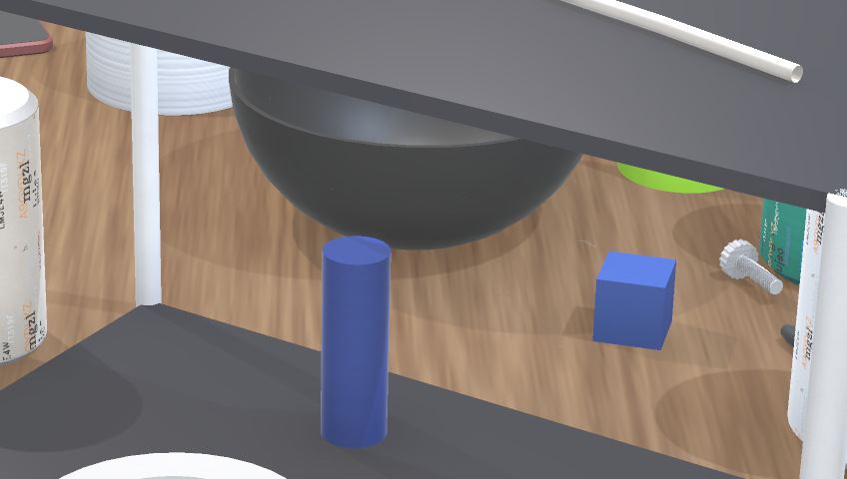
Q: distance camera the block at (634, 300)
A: 1.23 metres
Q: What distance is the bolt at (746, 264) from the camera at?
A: 1.30 metres
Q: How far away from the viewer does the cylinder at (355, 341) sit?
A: 1.11 metres
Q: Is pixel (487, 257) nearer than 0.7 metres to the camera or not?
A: no
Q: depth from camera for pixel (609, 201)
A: 1.39 metres
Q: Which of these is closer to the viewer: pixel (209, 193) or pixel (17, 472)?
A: pixel (17, 472)
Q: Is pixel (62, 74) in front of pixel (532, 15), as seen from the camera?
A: no
